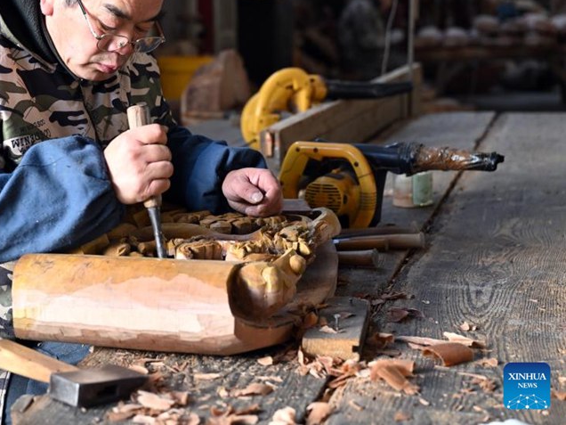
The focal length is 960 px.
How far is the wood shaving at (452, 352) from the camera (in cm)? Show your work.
Endpoints: (423, 353), (474, 353)
Physical size ≈ 8.5 cm
Size in the image = 474 − 423 = 51 px
Distance from the camera = focal length × physical size ÷ size in the image = 960 × 8.5 ÷ 51 = 160.0 cm
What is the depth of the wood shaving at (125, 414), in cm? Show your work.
Endpoints: (105, 419), (139, 408)
Physical size ≈ 5.2 cm
Size in the image = √((139 − 105)² + (419 − 408)²) = 36 px
Distance from the camera = focal length × physical size ÷ size in the image = 960 × 5.2 ÷ 36 = 138.7 cm
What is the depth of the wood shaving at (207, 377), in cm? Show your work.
Endpoints: (193, 376), (222, 376)
Physical size ≈ 4.7 cm
Size in the image = 222 − 193 = 29 px
Distance from the camera = focal length × physical size ÷ size in the image = 960 × 4.7 ÷ 29 = 155.6 cm
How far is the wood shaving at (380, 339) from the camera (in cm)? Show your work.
Endpoints: (367, 340), (394, 340)
Physical size ≈ 4.7 cm
Size in the image = 394 − 367 = 27 px
Distance from the camera = focal length × physical size ÷ size in the image = 960 × 4.7 ÷ 27 = 167.1 cm
